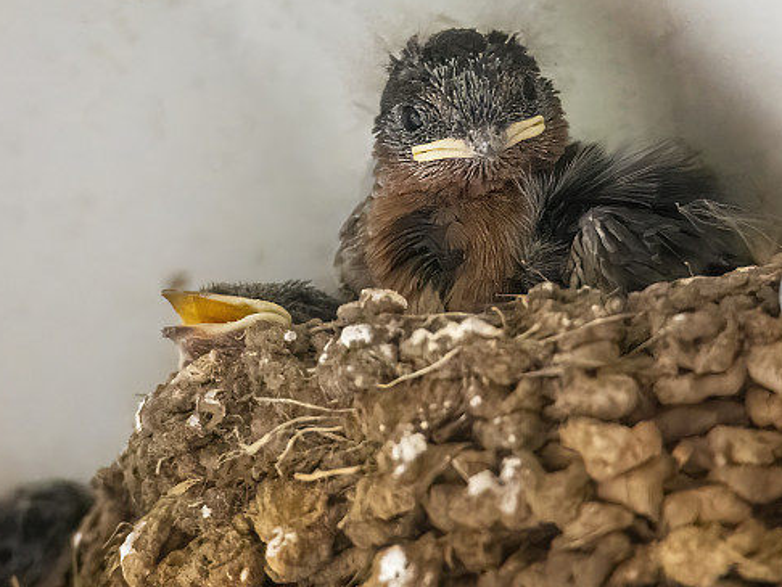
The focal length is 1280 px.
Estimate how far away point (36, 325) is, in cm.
17.5
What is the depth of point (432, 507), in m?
0.132
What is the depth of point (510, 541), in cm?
13.0
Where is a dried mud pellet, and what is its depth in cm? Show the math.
Position in the image: (610, 446)
Endpoints: (560, 441), (662, 449)
Size in the image = sqrt((662 - 560)^2 + (449 - 441)^2) = 102 px
Physical size ≈ 1.0 cm
Depth = focal length * physical size / size in the image = 1280 * 1.0 / 102 = 12.5 cm
